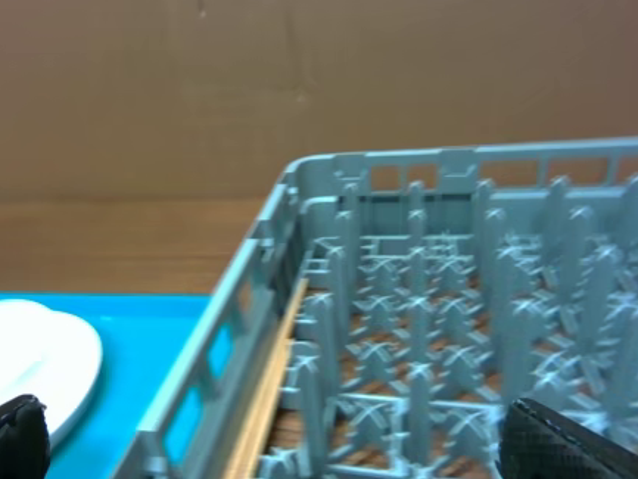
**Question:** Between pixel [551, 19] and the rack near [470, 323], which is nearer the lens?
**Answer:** the rack near [470, 323]

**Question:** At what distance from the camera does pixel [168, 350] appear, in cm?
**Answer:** 38.1 cm

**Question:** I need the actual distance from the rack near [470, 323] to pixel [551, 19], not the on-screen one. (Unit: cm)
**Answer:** 33.1 cm

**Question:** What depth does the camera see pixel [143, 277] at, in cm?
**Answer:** 49.2 cm

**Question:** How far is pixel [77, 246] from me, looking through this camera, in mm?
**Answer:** 572 mm

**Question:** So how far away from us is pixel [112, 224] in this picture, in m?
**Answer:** 0.620 m

